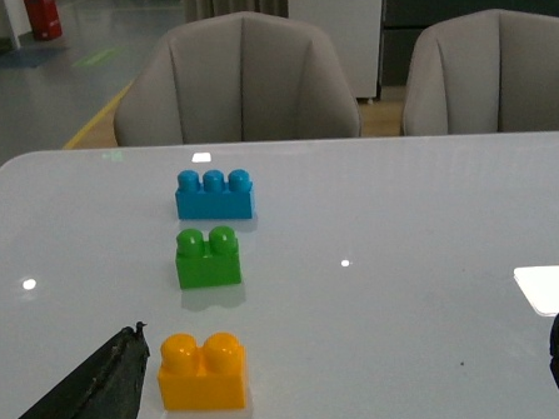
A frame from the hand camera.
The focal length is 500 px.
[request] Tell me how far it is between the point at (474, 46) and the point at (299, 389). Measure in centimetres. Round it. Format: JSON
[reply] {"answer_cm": 89}
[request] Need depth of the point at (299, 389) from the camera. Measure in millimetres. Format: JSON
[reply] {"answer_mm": 404}
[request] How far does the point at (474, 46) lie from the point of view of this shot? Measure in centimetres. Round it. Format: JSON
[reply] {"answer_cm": 103}
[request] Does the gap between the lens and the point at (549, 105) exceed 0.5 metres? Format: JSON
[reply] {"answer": true}
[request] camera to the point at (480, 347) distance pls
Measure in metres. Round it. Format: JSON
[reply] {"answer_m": 0.43}
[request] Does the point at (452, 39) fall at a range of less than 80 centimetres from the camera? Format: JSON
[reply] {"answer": false}
